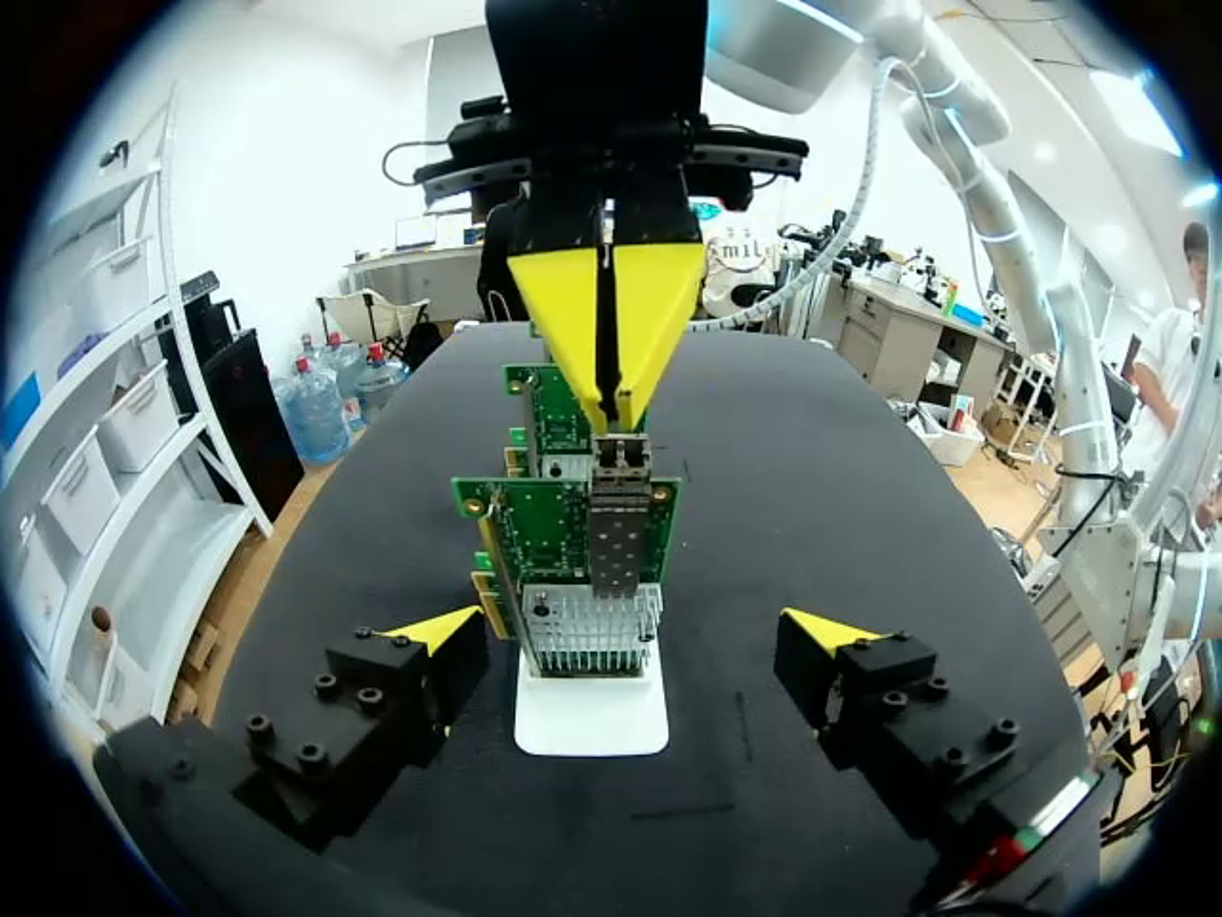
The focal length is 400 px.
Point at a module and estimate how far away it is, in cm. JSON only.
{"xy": [575, 520], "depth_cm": 11.8}
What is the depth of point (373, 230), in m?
2.093
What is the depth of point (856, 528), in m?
0.311
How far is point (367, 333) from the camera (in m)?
1.657
